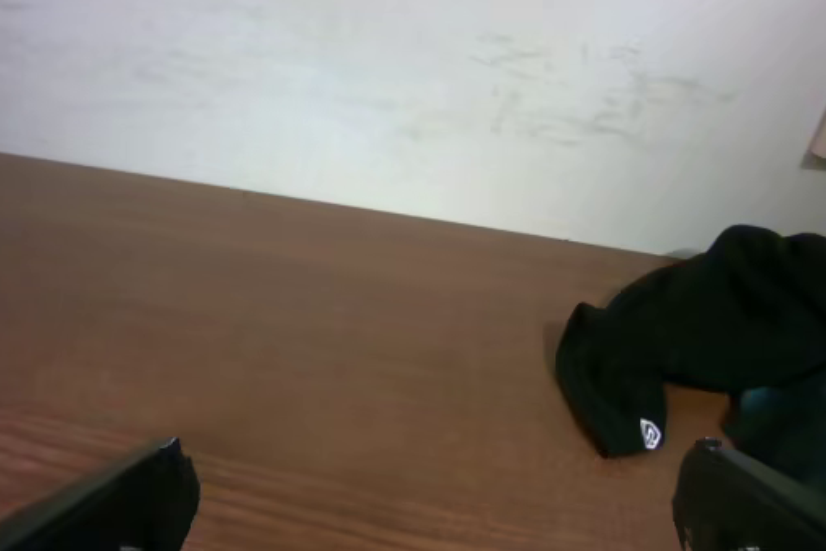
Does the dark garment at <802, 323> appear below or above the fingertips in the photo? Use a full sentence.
In the photo, the dark garment at <802, 323> is above the fingertips.
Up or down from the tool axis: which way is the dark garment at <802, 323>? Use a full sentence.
In the tool frame, the vertical direction toward the dark garment at <802, 323> is down.
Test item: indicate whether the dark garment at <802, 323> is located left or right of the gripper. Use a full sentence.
The dark garment at <802, 323> is positioned to the gripper's right.
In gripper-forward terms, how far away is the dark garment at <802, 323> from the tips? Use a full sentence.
The gripper's remaining advance to be level with the dark garment at <802, 323> is 26.8 cm.
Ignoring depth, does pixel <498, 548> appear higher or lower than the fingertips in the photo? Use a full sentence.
Pixel <498, 548> is lower in the photo.
